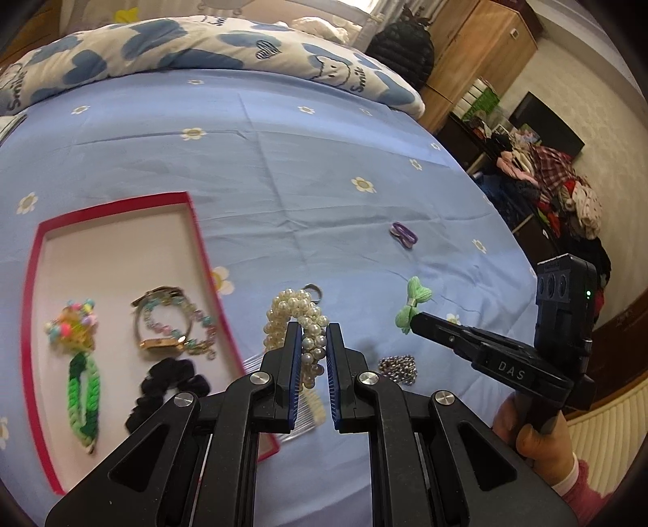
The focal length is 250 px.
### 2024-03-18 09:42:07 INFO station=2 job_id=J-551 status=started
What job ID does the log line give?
J-551

### How far into the scene is the gold watch at x=161, y=344, counting from the camera?
about 16.7 centimetres

### Depth check: is the green bow at x=411, y=304 in front of the red tray at x=190, y=211 from the camera's point of view?
yep

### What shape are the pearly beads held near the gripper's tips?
Round, like little balls

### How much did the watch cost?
The photo doesn't show what the watch cost, so I can't tell.

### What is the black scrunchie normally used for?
Tying back hair

### is the camera less than 13 centimetres away from the spot at pixel x=316, y=405
nope

